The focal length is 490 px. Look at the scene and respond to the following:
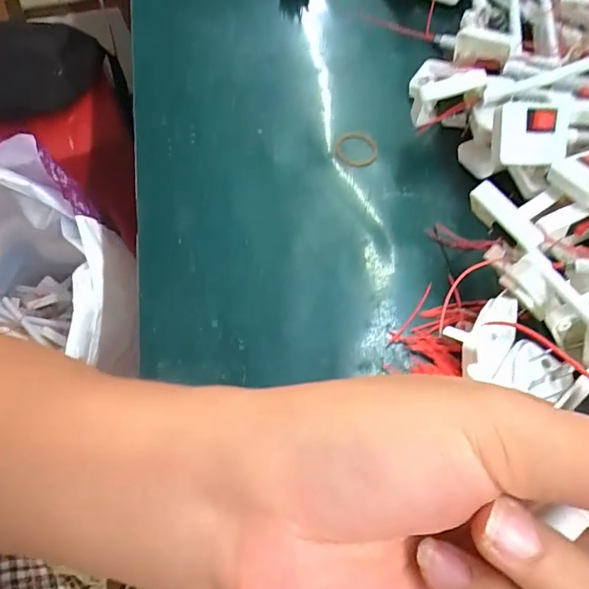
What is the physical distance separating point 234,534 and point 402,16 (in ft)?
1.599

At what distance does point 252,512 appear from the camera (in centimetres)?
11.5

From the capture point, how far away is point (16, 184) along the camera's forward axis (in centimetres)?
48.3

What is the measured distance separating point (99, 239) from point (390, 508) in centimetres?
42.1

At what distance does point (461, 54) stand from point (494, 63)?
33 millimetres

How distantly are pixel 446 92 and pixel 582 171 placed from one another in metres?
0.100

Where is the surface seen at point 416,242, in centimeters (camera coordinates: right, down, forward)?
(8.4, -3.6, 33.8)

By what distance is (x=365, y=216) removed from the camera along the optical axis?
0.337 m

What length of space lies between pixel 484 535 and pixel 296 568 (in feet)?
0.141

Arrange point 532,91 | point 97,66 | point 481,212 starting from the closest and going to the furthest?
1. point 481,212
2. point 532,91
3. point 97,66

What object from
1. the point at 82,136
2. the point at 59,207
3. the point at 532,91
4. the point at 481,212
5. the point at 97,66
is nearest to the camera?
the point at 481,212

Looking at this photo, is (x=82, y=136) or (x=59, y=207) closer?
(x=59, y=207)

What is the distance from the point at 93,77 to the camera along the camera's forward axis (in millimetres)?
736

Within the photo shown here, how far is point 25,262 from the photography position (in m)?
0.680

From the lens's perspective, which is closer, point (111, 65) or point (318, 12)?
point (318, 12)

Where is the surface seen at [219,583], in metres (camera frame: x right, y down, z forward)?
(-0.018, 0.070, 0.119)

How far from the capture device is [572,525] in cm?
12.3

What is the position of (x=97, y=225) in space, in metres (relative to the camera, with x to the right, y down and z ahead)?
(-0.190, -0.066, 0.473)

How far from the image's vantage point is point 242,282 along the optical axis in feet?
1.311

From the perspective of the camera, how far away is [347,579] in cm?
11.5

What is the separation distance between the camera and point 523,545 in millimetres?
109

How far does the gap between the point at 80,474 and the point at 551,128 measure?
0.322m

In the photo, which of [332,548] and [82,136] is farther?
[82,136]
